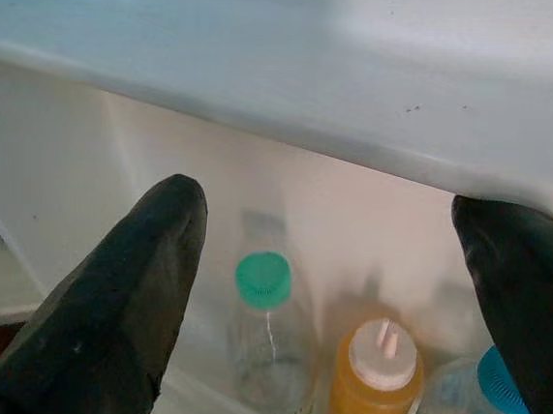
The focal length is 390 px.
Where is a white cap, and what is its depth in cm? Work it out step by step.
Position in the image: (383, 350)
Edge pixels: (360, 378), (407, 331)
Apparent span = √((407 - 360)² + (378 - 331)²) = 66 px
Actual span ≈ 3.4 cm
Distance from the camera = focal length × actual span / apparent span = 390 × 3.4 / 66 = 20.1 cm
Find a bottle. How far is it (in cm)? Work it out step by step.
Position in the image: (378, 374)
Edge pixels: (336, 369), (422, 369)
Apparent span = 422 - 336 = 86 px
Actual span ≈ 4.4 cm
Distance from the camera = focal length × actual span / apparent span = 390 × 4.4 / 86 = 20.0 cm
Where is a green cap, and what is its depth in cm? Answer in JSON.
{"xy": [261, 275], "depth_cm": 19.4}
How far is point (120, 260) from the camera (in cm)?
6.3
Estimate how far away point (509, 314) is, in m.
0.075
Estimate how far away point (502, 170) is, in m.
0.082
